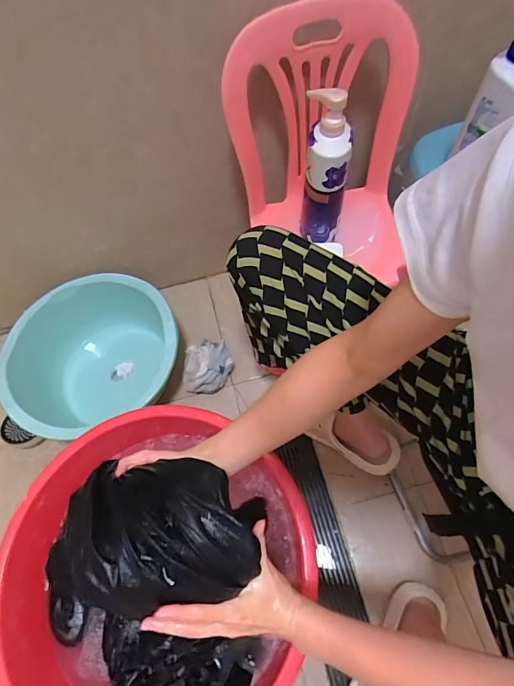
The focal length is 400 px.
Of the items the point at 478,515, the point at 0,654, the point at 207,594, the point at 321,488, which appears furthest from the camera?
the point at 321,488

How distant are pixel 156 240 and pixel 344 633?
0.812 metres

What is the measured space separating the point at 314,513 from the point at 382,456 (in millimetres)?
184

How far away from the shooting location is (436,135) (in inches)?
31.15

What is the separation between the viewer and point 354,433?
0.803m

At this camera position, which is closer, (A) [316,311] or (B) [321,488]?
(A) [316,311]

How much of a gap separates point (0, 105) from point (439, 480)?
851 millimetres

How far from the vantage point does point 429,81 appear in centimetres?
74.4

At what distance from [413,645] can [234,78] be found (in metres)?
0.763

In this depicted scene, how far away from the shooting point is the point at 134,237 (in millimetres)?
900

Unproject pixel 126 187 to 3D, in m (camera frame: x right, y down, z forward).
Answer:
(-0.253, -0.301, 0.768)

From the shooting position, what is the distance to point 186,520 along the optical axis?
1.321ft

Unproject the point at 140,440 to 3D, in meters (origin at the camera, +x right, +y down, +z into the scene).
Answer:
(-0.236, 0.197, 0.799)

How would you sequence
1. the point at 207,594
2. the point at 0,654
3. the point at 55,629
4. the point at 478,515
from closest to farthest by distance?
the point at 207,594 → the point at 478,515 → the point at 0,654 → the point at 55,629

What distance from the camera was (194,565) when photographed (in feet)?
1.284

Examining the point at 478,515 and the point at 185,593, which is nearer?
the point at 185,593

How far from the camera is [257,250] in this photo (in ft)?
1.798

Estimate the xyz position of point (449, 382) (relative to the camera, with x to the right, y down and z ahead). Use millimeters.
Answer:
(257, 53, 529)

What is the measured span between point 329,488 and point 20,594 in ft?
1.882

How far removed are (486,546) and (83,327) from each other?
0.856 meters

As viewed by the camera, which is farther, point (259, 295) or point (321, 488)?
point (321, 488)

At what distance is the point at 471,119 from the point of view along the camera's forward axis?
2.009 feet

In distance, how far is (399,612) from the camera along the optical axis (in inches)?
26.79
